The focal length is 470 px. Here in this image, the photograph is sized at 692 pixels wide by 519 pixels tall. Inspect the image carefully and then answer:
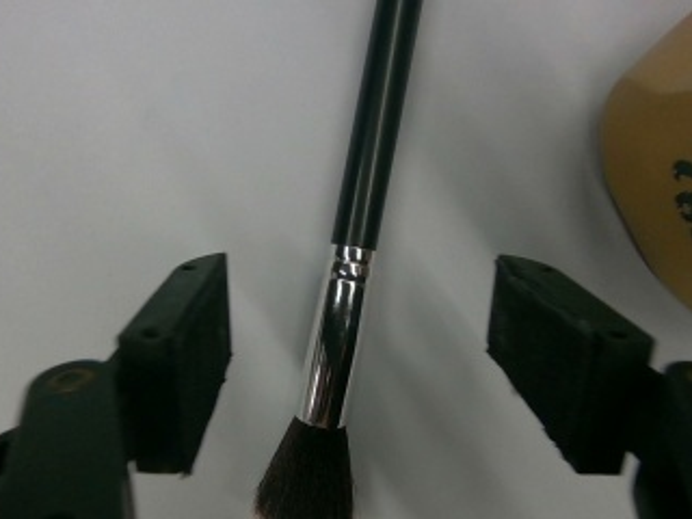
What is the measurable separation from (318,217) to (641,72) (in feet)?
0.271

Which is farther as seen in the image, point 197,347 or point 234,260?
point 234,260

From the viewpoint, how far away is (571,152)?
130 millimetres

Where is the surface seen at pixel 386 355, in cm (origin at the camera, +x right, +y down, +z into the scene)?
(1.1, 2.7, 13.0)

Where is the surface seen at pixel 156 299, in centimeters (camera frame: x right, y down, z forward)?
(-3.1, 0.7, 7.5)

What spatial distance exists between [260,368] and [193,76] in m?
0.082

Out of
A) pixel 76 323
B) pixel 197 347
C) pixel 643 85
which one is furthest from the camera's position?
pixel 76 323

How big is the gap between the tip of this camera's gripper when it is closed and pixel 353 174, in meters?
0.031

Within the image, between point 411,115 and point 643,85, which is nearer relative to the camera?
point 643,85

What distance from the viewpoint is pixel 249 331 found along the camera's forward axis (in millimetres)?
129

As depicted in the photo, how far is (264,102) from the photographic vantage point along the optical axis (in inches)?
4.97

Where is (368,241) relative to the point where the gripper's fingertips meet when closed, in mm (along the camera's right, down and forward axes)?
(3, -13, 6)

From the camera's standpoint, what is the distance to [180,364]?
0.066 meters

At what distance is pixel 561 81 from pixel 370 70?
0.052m

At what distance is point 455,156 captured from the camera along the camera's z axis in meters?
0.129

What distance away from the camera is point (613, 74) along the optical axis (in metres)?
0.129

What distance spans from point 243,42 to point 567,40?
3.44 inches

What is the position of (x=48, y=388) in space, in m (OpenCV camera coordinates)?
(-0.039, 0.017, 0.059)

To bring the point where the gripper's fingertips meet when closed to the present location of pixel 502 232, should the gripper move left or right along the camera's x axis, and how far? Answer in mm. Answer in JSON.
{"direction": "right", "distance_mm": 40}

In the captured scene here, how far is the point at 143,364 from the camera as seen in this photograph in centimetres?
6.3

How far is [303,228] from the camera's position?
128 mm

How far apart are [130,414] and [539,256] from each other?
108 mm

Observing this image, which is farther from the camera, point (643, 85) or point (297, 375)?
point (297, 375)

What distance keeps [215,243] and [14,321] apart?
2.41 inches

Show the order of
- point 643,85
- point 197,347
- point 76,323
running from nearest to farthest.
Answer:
point 197,347
point 643,85
point 76,323

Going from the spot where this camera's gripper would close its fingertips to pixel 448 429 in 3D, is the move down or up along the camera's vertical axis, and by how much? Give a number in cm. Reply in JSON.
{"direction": "down", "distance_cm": 3.9}

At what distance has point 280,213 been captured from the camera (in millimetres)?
128
